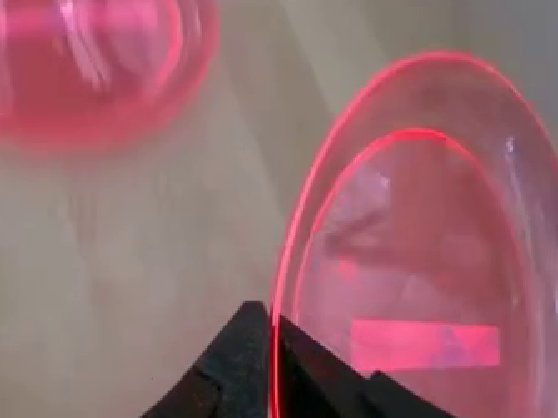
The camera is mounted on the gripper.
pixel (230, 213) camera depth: 244 mm
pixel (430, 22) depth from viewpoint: 333 mm
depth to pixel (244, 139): 262 mm
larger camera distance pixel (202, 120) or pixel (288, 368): Pixel (202, 120)
